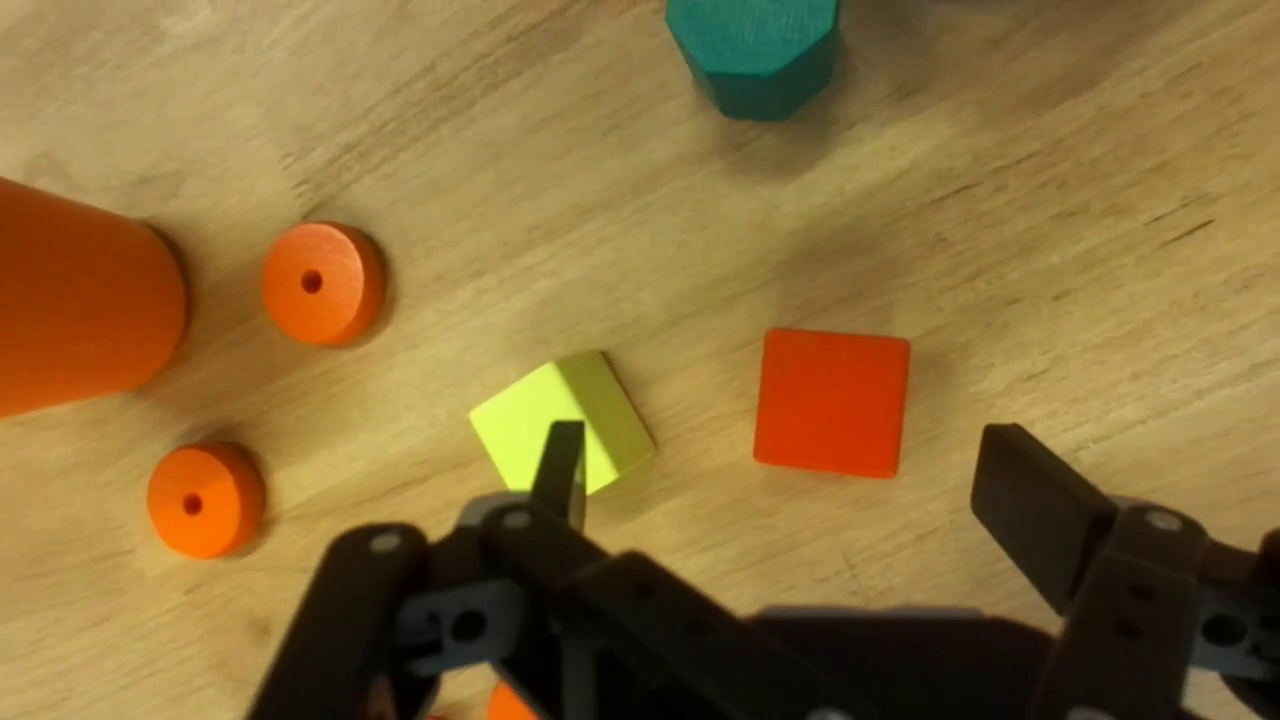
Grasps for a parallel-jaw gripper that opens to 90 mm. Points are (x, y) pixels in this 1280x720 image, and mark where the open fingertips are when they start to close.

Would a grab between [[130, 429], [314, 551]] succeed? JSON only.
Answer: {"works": false, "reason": "blocked"}

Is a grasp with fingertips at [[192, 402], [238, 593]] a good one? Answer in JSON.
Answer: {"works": false, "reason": "blocked"}

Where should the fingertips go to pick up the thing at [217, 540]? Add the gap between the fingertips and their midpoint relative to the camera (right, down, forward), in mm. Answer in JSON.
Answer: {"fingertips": [[148, 545], [286, 447]], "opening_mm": 64, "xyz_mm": [-139, 44, 239]}

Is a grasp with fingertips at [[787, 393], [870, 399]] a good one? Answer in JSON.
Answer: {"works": false, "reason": "too_narrow"}

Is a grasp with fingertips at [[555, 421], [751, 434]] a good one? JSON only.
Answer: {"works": false, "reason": "finger_hits_object"}

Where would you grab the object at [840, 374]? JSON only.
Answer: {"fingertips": [[722, 389], [941, 404]]}

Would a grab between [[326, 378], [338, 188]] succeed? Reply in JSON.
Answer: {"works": true}

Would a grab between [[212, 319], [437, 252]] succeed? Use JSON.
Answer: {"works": false, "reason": "blocked"}

